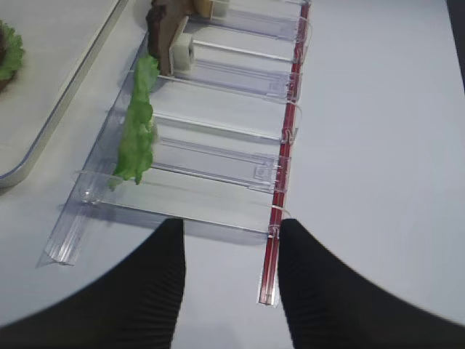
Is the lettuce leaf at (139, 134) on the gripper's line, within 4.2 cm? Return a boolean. False
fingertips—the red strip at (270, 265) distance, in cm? Approximately 19.1 cm
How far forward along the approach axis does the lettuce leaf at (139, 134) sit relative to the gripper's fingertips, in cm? Approximately 14.2 cm
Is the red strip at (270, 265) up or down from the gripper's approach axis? Down
